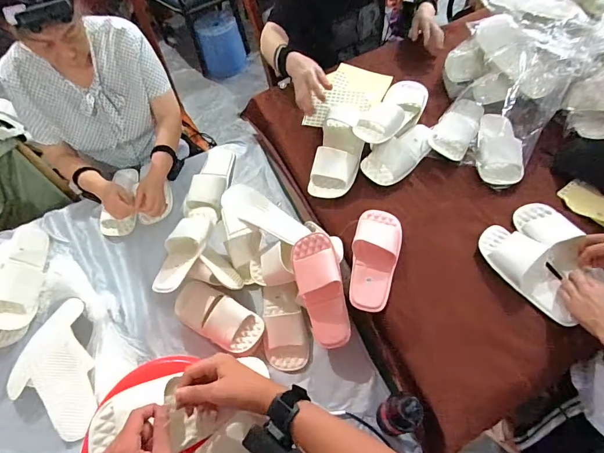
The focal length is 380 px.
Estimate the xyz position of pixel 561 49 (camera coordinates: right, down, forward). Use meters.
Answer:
(0.630, -0.430, 0.911)

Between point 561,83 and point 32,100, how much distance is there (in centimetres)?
135.3

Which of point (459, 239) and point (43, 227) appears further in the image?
point (43, 227)

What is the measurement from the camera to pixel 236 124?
85.21 inches

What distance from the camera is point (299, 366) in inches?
32.45

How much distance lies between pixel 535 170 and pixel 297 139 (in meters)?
0.602

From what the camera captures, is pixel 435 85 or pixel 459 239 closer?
pixel 459 239

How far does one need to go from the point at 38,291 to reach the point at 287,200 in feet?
2.200

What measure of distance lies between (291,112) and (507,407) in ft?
2.869

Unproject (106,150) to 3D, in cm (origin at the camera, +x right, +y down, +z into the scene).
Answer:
(-58.0, -22.7, 111.7)

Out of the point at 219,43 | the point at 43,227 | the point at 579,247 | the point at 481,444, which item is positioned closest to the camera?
the point at 579,247

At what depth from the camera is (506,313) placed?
745 millimetres

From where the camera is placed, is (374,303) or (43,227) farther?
(43,227)

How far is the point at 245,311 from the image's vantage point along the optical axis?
84.6 cm

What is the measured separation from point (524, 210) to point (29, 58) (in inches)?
49.19

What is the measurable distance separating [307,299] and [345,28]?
0.939 meters

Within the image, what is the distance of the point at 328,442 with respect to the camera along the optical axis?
1.457 feet

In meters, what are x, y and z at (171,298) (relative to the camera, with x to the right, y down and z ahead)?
(-0.320, 0.176, 0.922)

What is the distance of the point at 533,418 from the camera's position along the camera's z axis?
111.5 centimetres

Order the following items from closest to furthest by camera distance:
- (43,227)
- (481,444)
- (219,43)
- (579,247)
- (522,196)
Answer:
(579,247), (522,196), (43,227), (481,444), (219,43)

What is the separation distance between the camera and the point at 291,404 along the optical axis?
0.477 meters

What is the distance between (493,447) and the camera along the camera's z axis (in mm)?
1257

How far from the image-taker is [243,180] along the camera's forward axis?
1111 millimetres
